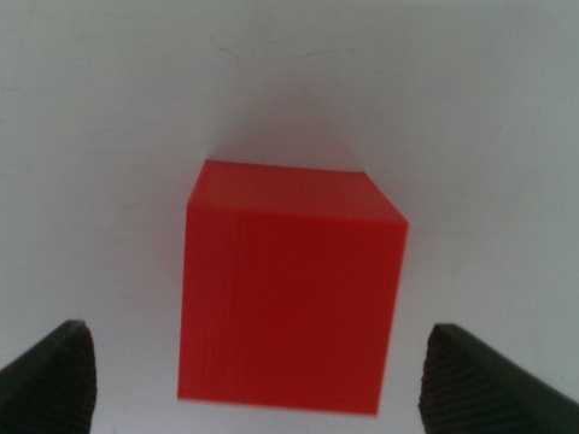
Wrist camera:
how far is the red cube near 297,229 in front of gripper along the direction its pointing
Approx. 0.009 meters.
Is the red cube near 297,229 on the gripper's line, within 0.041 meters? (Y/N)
Y.
